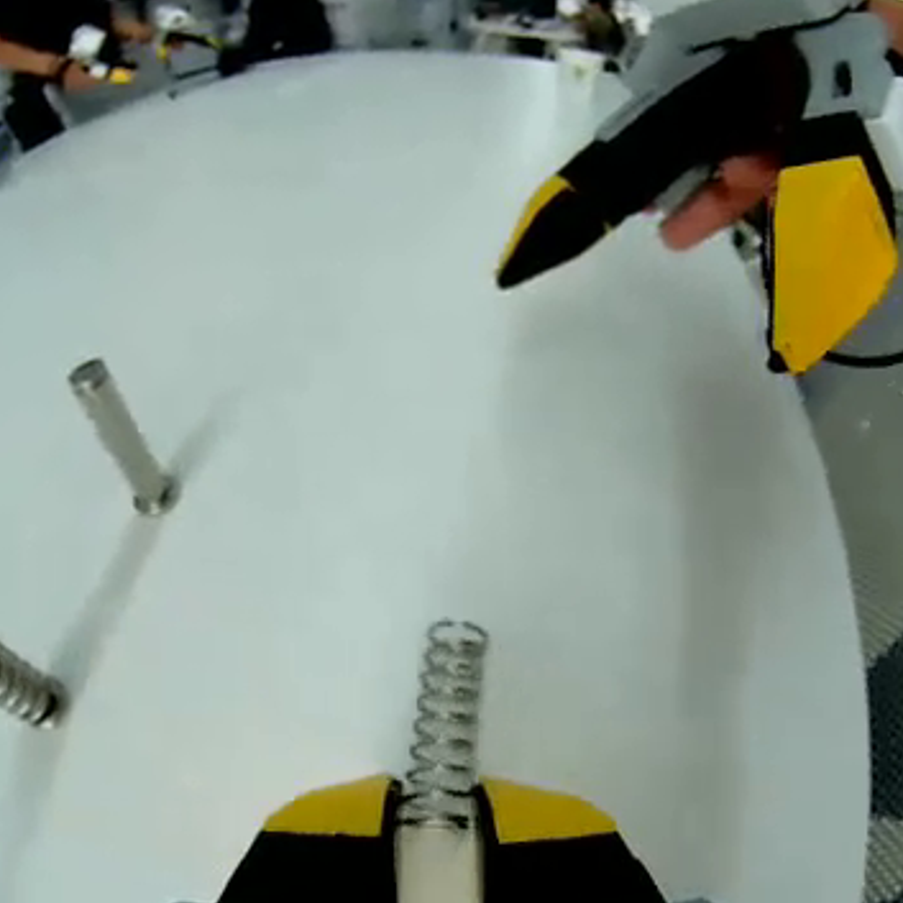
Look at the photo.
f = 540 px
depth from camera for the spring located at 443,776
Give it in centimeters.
11.7 cm.
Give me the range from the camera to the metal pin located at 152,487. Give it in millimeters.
157 mm.
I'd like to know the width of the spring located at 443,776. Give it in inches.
0.6 in.
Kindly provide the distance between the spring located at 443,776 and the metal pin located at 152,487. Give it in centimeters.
12.2 cm.
